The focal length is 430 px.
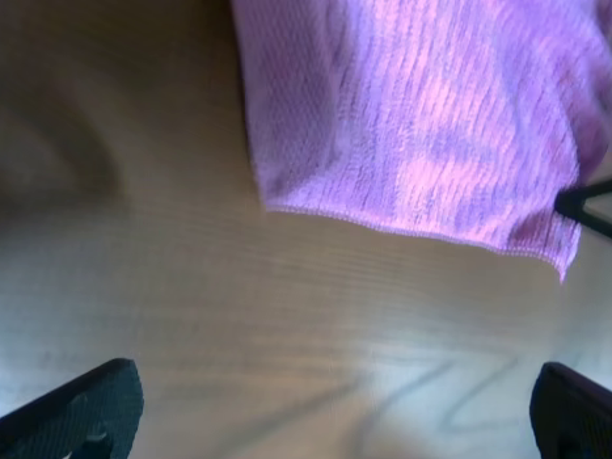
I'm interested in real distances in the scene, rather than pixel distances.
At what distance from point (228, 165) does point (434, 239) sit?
0.452 feet

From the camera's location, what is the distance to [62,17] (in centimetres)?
12.2

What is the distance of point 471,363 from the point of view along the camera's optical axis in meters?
0.307

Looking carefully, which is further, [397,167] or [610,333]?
[610,333]

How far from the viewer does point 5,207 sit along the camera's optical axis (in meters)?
0.124

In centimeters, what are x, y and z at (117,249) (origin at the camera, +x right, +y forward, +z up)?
(-6.2, 14.5, -0.7)

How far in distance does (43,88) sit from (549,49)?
262 millimetres

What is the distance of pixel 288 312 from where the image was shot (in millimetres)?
194

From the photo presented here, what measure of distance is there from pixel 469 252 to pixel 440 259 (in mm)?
30

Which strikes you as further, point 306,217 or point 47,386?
point 306,217

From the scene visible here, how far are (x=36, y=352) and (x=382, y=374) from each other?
17.5 centimetres

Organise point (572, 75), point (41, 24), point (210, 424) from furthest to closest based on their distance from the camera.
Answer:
point (572, 75) → point (210, 424) → point (41, 24)

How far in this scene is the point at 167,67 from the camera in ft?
0.460

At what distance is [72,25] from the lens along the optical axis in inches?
4.86

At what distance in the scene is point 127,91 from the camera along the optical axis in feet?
0.445

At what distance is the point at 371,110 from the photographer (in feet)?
0.618

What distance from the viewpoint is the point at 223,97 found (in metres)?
0.154

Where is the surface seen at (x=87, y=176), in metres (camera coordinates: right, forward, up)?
(-0.067, 0.134, 0.016)

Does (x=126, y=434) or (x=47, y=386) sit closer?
(x=126, y=434)

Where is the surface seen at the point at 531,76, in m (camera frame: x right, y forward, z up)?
(0.134, 0.244, 0.091)

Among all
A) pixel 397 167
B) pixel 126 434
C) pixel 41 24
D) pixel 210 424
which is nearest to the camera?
pixel 126 434

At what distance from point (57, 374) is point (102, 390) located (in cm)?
7.5

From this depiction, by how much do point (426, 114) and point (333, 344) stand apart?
124 millimetres
